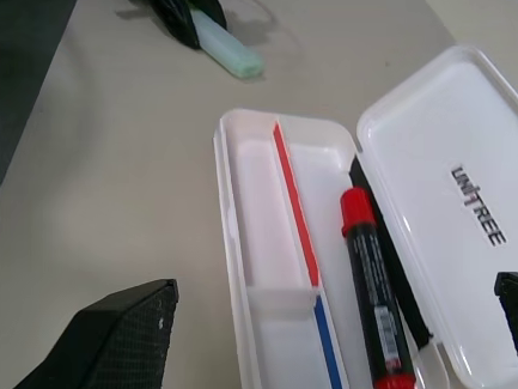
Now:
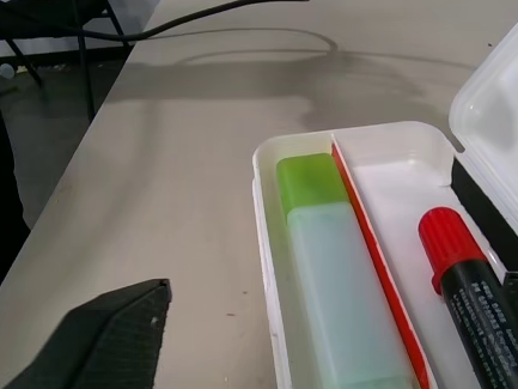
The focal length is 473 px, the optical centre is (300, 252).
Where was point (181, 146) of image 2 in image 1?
[155, 93]
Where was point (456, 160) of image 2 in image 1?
[356, 157]
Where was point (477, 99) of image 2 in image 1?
[377, 119]
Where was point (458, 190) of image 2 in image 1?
[353, 177]
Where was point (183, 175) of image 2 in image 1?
[157, 117]
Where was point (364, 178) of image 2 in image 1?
[294, 153]
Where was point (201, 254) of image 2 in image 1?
[173, 181]
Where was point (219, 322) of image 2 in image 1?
[186, 230]
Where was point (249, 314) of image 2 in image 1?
[206, 228]
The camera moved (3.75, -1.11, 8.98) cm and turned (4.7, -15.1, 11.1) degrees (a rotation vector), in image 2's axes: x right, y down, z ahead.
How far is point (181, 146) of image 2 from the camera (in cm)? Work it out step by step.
Same point in image 1: (155, 93)
Lens distortion: small
Without the rotation = (155, 93) rotated by (-4.7, 15.1, -11.1) degrees = (263, 159)
Disparity in x = 263 - 181 = 82 px
Pixels from centre = 263 - 300 = -37 px
Depth = (focal length * move right - pixels from centre * move ahead) / disparity = (473 * 3.75 - (-37) * 8.98) / 82 = (1773.75 - (-332.26)) / 82 = 2106.01 / 82 = 25.7 cm
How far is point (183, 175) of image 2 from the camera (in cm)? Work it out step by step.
Same point in image 1: (157, 117)
Lens distortion: small
Without the rotation = (157, 117) rotated by (-4.7, 15.1, -11.1) degrees = (269, 180)
Disparity in x = 269 - 183 = 86 px
Pixels from centre = 269 - 300 = -31 px
Depth = (focal length * move right - pixels from centre * move ahead) / disparity = (473 * 3.75 - (-31) * 8.98) / 86 = (1773.75 - (-278.38)) / 86 = 2052.13 / 86 = 23.9 cm
